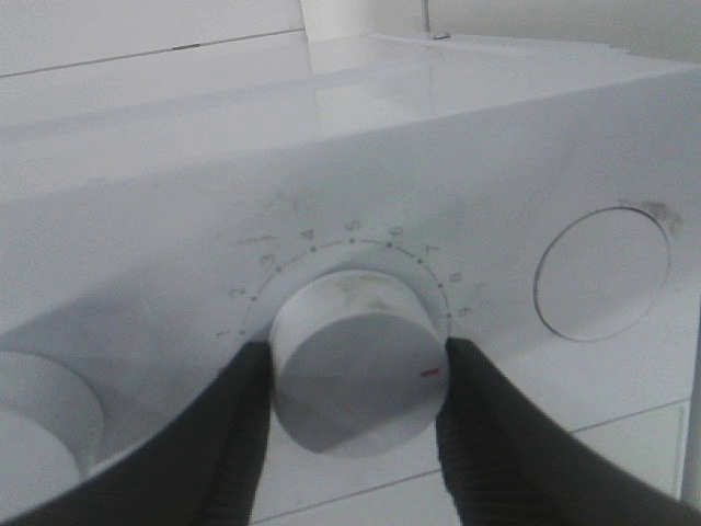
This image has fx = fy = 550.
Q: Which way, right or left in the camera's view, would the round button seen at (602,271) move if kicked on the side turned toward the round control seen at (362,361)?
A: right
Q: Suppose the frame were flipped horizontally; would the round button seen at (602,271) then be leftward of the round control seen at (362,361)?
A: yes
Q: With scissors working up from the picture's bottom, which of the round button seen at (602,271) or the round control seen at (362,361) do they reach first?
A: the round control
